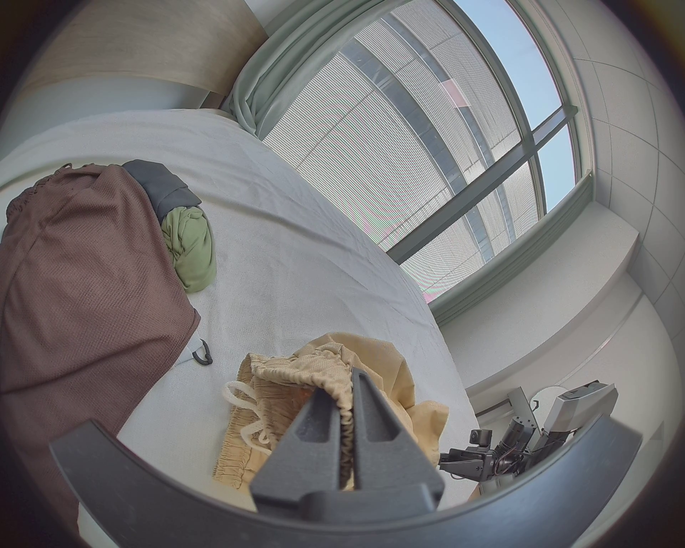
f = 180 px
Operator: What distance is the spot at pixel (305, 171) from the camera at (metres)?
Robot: About 1.099 m.
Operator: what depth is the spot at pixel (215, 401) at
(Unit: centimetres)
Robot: It's roughly 15.2 cm from the lens.
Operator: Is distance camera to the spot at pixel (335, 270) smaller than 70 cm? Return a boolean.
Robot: True
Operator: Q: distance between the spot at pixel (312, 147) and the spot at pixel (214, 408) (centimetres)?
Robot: They're about 126.4 cm apart.
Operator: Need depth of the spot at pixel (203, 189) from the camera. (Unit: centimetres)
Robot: Maybe 31.5 cm.
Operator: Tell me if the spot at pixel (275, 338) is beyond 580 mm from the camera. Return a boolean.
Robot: False
